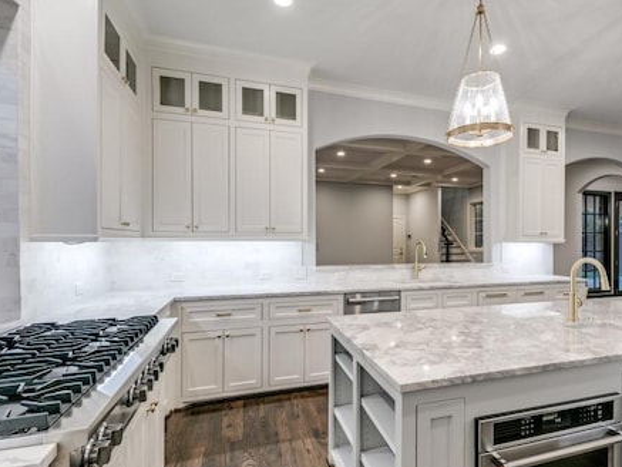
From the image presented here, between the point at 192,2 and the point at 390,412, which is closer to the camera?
the point at 390,412

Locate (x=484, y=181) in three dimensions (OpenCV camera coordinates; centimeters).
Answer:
(225, -67, 449)

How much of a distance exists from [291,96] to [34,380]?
2.95 metres

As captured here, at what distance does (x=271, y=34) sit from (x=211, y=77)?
2.24 feet

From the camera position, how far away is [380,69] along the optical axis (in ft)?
11.3

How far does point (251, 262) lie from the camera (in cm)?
375

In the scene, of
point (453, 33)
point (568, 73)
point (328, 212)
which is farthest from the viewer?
point (328, 212)

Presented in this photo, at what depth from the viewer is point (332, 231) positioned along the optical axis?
7.64 metres

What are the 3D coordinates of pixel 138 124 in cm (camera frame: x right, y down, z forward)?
(-129, -84, 306)

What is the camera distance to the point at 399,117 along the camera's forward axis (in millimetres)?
4085

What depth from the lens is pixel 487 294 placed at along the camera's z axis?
373 cm

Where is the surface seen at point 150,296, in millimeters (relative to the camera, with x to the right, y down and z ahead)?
(-1216, 495, 3056)

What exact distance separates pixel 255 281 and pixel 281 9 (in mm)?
2331

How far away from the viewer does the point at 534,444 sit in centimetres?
126

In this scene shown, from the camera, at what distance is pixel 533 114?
4.20 m

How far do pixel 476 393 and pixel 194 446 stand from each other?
205cm

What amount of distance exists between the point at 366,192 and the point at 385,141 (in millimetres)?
2847

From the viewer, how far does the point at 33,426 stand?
3.18 ft

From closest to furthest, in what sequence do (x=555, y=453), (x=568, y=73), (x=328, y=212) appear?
(x=555, y=453) → (x=568, y=73) → (x=328, y=212)

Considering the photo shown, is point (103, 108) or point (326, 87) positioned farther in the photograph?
point (326, 87)

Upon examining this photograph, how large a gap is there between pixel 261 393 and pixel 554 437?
244 centimetres

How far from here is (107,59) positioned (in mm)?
2392

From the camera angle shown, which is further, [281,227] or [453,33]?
[281,227]
